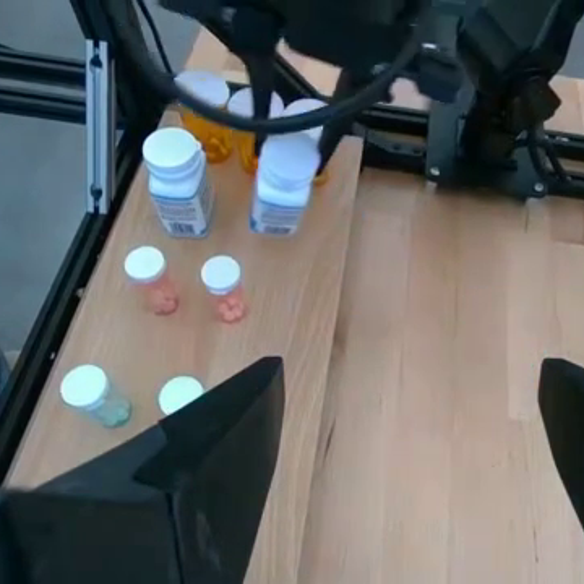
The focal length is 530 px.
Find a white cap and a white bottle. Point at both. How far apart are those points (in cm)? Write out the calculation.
White cap: at (223, 274), depth ≈ 35.7 cm
White bottle: at (172, 153), depth ≈ 37.4 cm
Offset across the image ≈ 9.6 cm
Depth offset = 37.4 − 35.7 = 1.7 cm
Total distance = √(offset across the image² + depth offset²) = √(9.6² + 1.7²) = 9.7 cm
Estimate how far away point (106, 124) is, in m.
0.47
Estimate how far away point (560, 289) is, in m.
0.50
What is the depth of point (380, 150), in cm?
53.5
